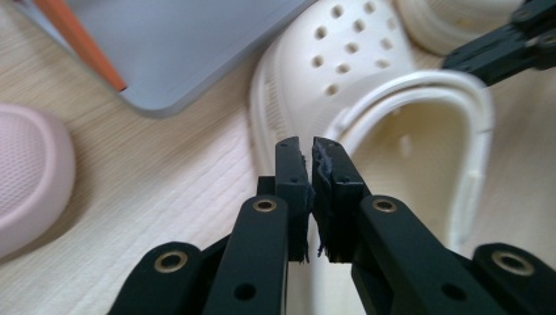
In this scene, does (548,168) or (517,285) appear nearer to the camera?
(517,285)

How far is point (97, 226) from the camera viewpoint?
166 millimetres

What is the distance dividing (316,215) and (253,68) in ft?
0.562

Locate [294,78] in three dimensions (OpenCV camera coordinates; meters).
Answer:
(0.009, -0.045, 0.162)

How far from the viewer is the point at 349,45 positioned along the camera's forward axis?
0.174 m

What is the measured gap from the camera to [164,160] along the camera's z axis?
7.43 inches

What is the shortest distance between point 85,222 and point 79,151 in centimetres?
4.7

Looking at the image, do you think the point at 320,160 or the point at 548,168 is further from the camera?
the point at 548,168

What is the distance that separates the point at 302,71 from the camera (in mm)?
163

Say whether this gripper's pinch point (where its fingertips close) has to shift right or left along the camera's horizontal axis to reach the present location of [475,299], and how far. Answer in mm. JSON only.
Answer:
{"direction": "right", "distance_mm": 23}

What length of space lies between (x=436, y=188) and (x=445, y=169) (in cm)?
1.4

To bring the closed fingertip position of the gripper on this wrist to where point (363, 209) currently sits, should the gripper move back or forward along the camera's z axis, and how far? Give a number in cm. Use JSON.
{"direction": "back", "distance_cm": 3.9}

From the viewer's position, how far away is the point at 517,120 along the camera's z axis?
0.267 m

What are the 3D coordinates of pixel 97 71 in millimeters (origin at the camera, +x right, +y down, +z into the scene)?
(-119, -57, 186)

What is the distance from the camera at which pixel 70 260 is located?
6.16 inches

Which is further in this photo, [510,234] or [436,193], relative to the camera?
[510,234]

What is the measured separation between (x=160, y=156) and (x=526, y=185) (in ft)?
0.958

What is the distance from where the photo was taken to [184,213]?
0.583 feet

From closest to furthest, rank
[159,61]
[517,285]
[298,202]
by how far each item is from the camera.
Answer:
1. [517,285]
2. [298,202]
3. [159,61]

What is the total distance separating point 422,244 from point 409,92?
7.8 cm

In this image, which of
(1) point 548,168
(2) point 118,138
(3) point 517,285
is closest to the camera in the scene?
(3) point 517,285

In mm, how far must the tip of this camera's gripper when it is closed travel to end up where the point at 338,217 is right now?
35

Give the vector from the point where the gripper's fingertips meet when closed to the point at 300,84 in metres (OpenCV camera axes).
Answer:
(0.003, -0.043, 0.049)

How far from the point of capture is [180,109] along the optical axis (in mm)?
204

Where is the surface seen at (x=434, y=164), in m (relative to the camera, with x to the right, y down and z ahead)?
(0.086, 0.004, 0.156)

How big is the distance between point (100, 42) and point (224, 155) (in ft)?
0.412

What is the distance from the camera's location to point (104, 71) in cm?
17.9
